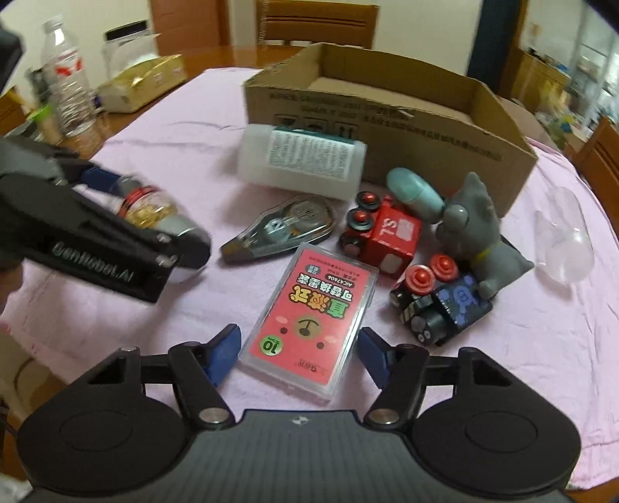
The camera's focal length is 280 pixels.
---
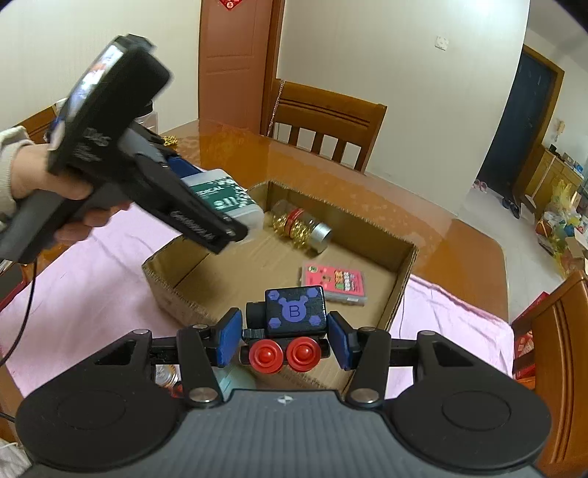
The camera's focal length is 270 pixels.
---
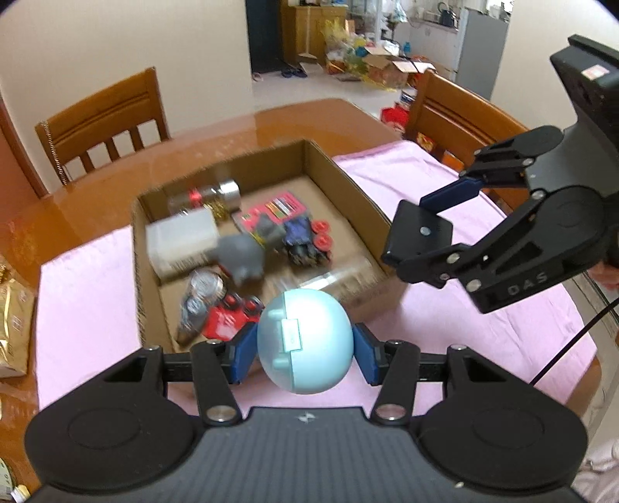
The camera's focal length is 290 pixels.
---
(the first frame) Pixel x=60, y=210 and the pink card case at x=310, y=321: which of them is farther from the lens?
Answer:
Probably the pink card case at x=310, y=321.
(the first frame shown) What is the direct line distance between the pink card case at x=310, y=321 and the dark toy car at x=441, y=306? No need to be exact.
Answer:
roughly 7 cm
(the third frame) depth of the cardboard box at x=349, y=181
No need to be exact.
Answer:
Close to 32 cm.
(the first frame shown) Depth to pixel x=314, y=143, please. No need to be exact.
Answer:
Close to 17 cm.
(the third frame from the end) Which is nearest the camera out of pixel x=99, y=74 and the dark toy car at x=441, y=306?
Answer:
The dark toy car at x=441, y=306 is closer to the camera.
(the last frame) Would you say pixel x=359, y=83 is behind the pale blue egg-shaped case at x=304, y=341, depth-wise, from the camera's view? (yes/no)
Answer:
Yes.
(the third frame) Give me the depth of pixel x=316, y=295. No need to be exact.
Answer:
About 15 cm from the camera.
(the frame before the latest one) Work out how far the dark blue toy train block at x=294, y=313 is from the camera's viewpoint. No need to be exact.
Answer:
It's about 14 cm away.
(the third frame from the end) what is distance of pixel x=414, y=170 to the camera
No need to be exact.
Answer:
It's about 22 cm away.
